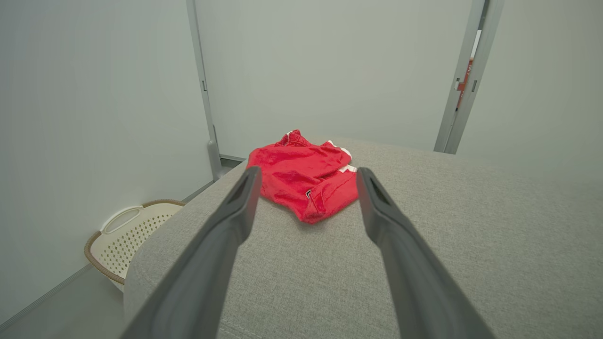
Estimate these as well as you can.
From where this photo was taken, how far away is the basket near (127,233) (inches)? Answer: 25.9
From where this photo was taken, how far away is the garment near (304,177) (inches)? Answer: 14.3
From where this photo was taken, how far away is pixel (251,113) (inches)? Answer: 40.8
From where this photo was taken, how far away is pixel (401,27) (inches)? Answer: 28.0
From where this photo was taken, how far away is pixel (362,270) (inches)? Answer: 10.1
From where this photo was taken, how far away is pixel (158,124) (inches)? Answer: 27.2
